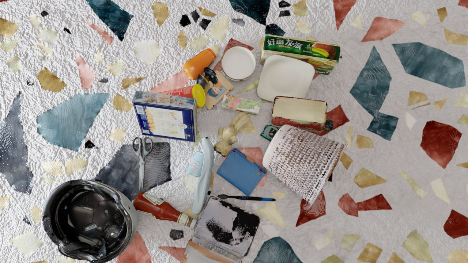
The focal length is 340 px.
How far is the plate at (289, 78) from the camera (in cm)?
108.7
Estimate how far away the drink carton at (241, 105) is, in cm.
109.9
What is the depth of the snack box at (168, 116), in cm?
103.4
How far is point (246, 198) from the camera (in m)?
1.075
